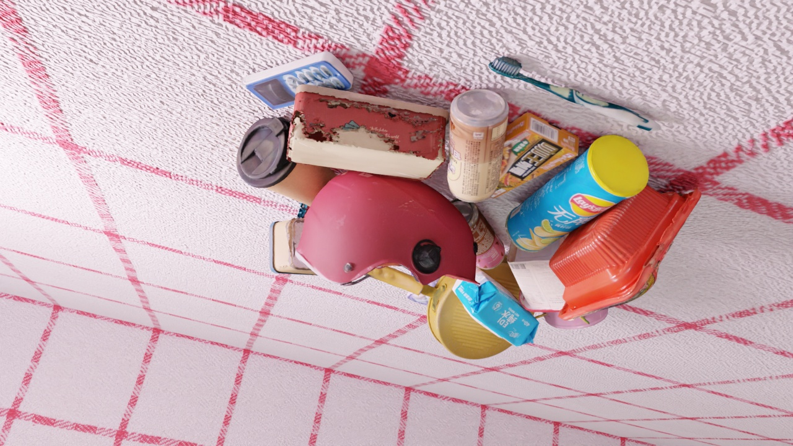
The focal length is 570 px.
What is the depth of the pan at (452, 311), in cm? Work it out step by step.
Edges: (369, 275), (509, 268)
Physical span parallel to the image plane ≈ 23.9 cm
Span in pixels = sqrt((509 - 369)^2 + (275 - 268)^2) = 140 px
Distance from the camera = focal length * physical span / span in pixels = 570 * 23.9 / 140 = 97.3 cm
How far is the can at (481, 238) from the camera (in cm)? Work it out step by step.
Edges: (464, 201), (491, 268)
Physical span parallel to the image plane ≈ 10.9 cm
Span in pixels = sqrt((491 - 464)^2 + (268 - 201)^2) = 72 px
Distance from the camera = focal length * physical span / span in pixels = 570 * 10.9 / 72 = 86.3 cm
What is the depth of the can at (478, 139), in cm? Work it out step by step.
Edges: (481, 89), (471, 202)
Physical span parallel to the image plane ≈ 12.1 cm
Span in pixels = sqrt((481 - 471)^2 + (202 - 89)^2) = 113 px
Distance from the camera = focal length * physical span / span in pixels = 570 * 12.1 / 113 = 61.0 cm
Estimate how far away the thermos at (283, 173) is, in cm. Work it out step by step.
Edges: (245, 132), (313, 200)
Physical span parallel to the image plane ≈ 12.4 cm
Span in pixels = sqrt((313 - 245)^2 + (200 - 132)^2) = 96 px
Distance from the camera = focal length * physical span / span in pixels = 570 * 12.4 / 96 = 73.6 cm
